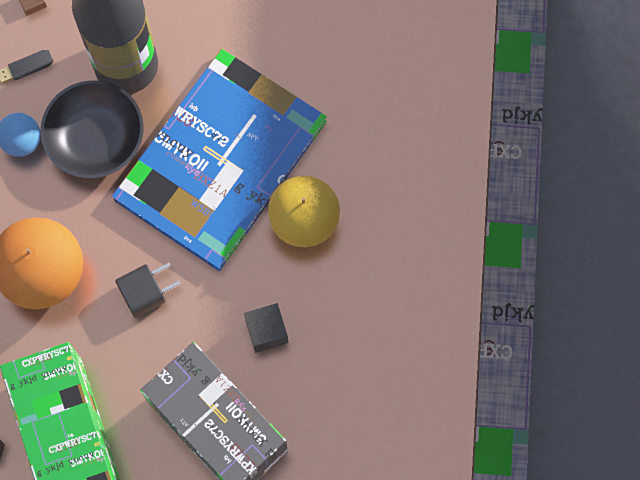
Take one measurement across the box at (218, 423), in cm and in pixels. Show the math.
Real span: about 12.3 cm
Edge pixels: (166, 366), (264, 473)
Span in the image = sqrt((264 - 166)^2 + (473 - 366)^2) = 145 px
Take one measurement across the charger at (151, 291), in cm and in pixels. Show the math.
Real span: about 3.9 cm
Edge pixels: (139, 267), (159, 305)
Span in the image = sqrt((159 - 139)^2 + (305 - 267)^2) = 43 px
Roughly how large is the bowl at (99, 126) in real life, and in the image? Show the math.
Real span: about 9.2 cm
Edge pixels: (43, 145), (140, 113)
Span in the image = sqrt((140 - 43)^2 + (145 - 113)^2) = 102 px
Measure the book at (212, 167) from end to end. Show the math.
Real span: about 17.3 cm
Edge pixels: (165, 234), (274, 82)
Span in the image = sqrt((274 - 165)^2 + (234 - 82)^2) = 187 px
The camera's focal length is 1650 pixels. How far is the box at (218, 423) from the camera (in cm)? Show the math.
Depth = focal length * real span / span in the image = 1650 * 12.3 / 145 = 140.0 cm
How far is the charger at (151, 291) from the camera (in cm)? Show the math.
Depth = focal length * real span / span in the image = 1650 * 3.9 / 43 = 149.7 cm
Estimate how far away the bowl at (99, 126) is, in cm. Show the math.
Depth = focal length * real span / span in the image = 1650 * 9.2 / 102 = 148.8 cm
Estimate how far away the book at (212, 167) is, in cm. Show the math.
Depth = focal length * real span / span in the image = 1650 * 17.3 / 187 = 152.6 cm
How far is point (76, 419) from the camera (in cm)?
136.5
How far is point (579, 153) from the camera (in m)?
1.760
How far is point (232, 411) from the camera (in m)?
1.373
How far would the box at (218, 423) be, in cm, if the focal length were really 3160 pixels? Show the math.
Depth = focal length * real span / span in the image = 3160 * 12.3 / 145 = 268.1 cm
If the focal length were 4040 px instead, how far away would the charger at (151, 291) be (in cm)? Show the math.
Depth = focal length * real span / span in the image = 4040 * 3.9 / 43 = 366.4 cm
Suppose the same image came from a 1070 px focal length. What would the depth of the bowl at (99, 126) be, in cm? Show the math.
Depth = focal length * real span / span in the image = 1070 * 9.2 / 102 = 96.5 cm
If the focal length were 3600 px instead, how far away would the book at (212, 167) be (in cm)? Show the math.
Depth = focal length * real span / span in the image = 3600 * 17.3 / 187 = 333.0 cm
